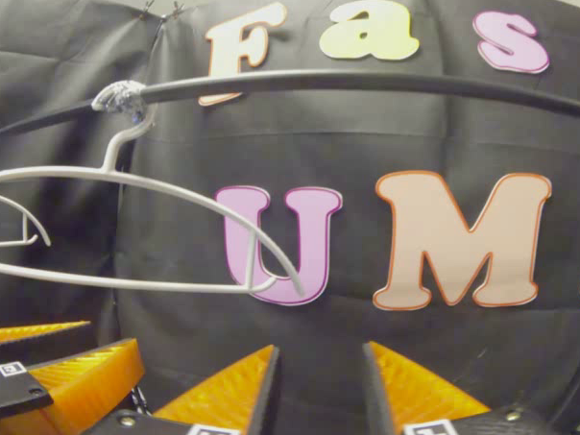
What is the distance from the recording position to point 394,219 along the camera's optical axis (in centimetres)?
52.8

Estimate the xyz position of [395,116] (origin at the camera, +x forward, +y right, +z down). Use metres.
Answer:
(0.542, 0.200, -0.224)

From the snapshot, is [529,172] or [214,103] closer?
[529,172]

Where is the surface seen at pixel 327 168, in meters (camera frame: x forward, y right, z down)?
(0.586, 0.073, -0.108)

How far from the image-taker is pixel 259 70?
2.191ft

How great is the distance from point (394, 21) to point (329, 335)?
0.836 m

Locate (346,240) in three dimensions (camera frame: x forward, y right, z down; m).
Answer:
(0.577, 0.107, 0.050)

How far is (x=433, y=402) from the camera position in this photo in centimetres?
7.9

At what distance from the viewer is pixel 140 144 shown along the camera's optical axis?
762mm

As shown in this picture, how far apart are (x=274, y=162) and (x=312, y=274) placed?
272 mm

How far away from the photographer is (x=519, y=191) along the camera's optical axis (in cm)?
44.8

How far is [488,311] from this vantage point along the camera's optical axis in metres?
0.479

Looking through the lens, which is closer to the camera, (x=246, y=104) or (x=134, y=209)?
(x=246, y=104)

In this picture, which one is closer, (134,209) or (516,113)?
(516,113)

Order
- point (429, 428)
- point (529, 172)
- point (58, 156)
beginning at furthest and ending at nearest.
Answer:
point (58, 156) → point (529, 172) → point (429, 428)

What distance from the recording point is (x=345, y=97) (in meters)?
0.580

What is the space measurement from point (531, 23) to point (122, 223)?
50.24 inches

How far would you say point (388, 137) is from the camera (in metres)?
0.543

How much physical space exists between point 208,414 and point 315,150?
1.863 feet

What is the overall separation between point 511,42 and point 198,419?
878 mm

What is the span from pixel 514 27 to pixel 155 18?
1.097 meters

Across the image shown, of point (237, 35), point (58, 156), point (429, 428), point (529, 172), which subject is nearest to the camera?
point (429, 428)

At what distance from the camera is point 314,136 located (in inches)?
23.53
